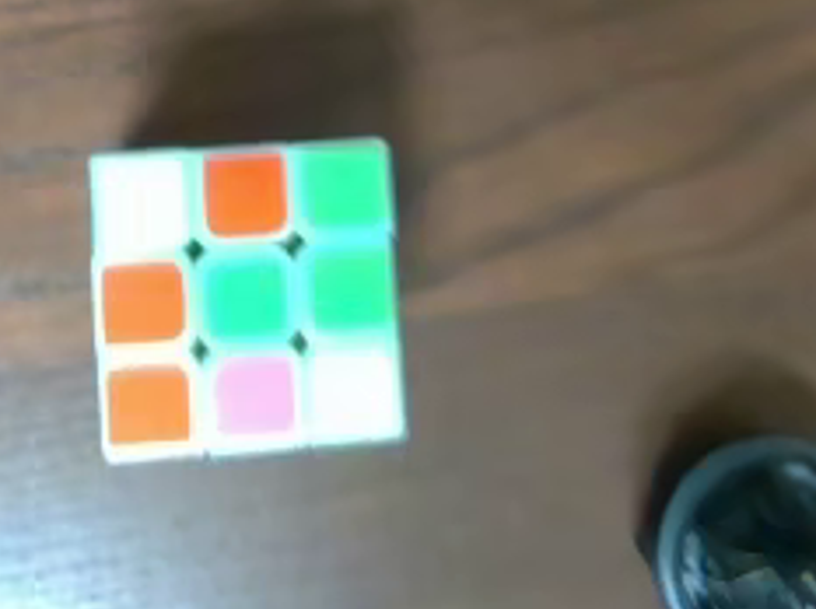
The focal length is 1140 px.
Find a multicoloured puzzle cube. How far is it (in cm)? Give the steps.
Location: (243, 232)
Edge pixels: (94, 308), (398, 292)
Apparent size = √((398 − 94)² + (308 − 292)²) = 304 px
Real size ≈ 5.6 cm
Distance = focal length × real size / apparent size = 1140 × 5.6 / 304 = 21.0 cm
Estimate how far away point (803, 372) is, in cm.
28.1
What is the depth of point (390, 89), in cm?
27.3
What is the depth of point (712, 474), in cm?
25.6
